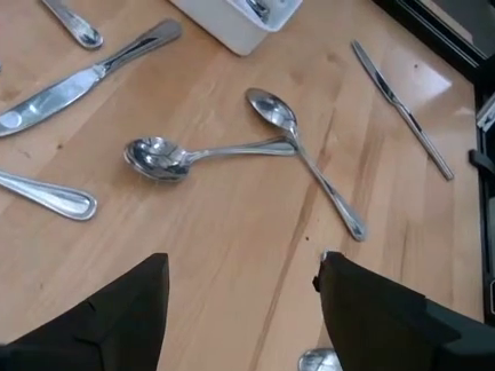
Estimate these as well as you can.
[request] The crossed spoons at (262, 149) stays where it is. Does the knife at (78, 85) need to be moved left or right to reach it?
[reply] right
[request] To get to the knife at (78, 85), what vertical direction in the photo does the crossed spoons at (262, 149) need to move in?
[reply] up
